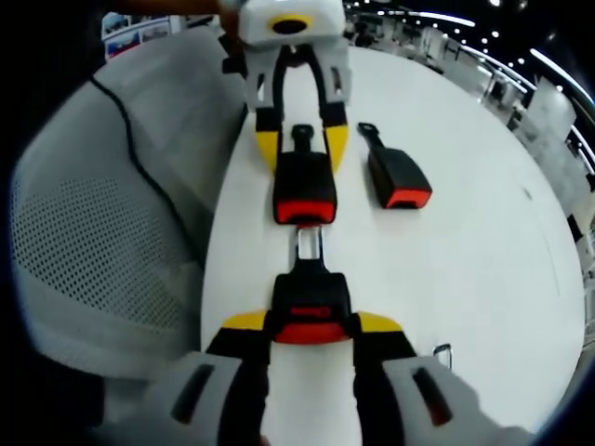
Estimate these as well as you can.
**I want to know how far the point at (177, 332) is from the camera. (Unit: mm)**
114

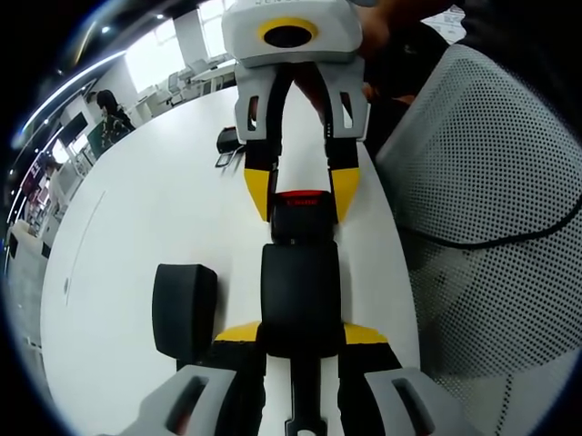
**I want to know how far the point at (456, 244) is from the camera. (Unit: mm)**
120

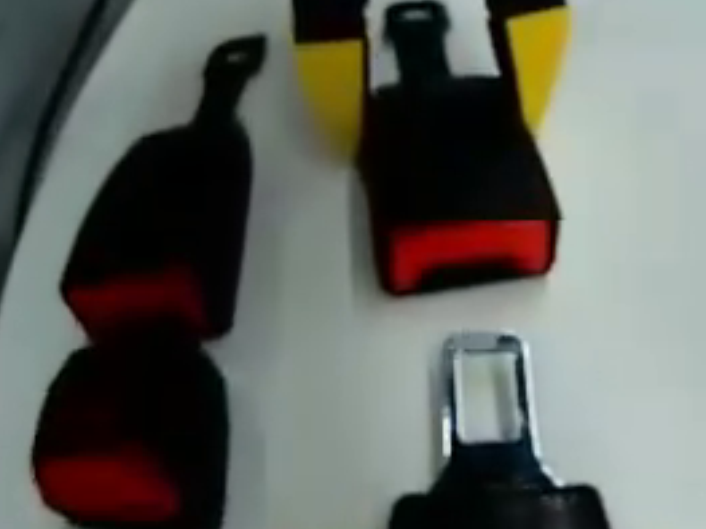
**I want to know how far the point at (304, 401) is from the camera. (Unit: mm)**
153

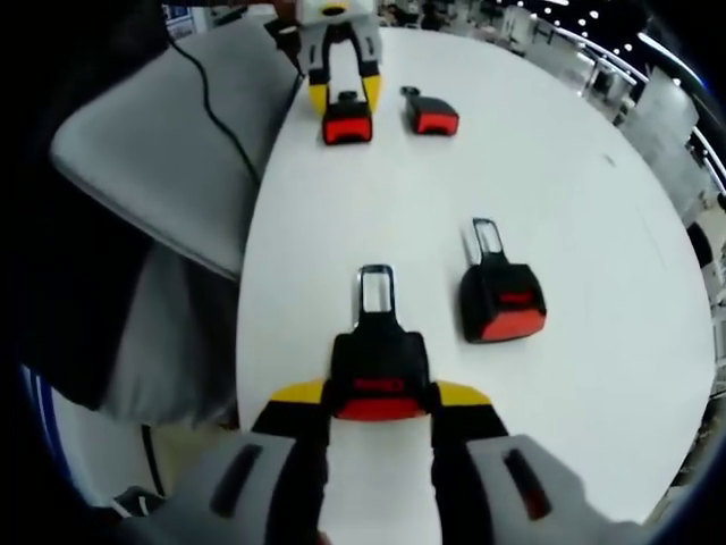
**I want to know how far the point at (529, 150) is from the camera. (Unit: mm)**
231

